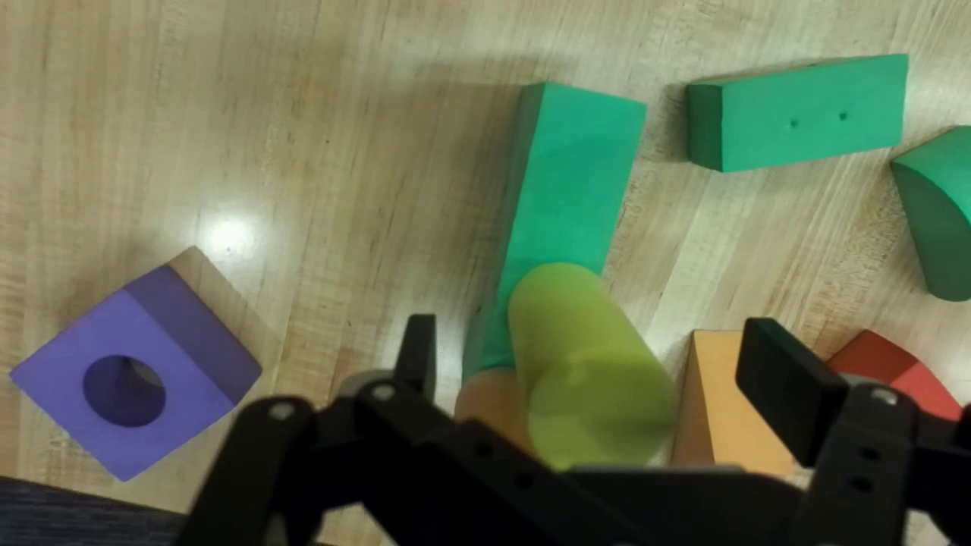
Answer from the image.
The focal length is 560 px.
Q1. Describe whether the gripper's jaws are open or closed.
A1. The gripper's jaws are open.

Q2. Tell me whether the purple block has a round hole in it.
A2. Yes, it does.

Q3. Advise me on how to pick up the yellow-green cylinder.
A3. Grip it gently by its curved sides and lift it straight up so it doesn't knock the blocks nearby.

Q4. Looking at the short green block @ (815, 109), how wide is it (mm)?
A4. ~38 millimetres.

